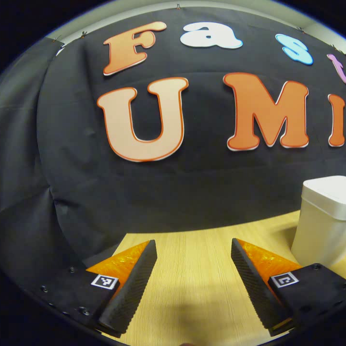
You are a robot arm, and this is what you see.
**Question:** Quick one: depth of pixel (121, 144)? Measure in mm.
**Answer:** 498 millimeters

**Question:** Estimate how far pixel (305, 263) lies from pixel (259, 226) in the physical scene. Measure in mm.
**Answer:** 305 millimeters

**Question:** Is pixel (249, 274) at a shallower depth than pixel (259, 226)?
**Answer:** yes

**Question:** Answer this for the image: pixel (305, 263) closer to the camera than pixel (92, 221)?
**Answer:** yes

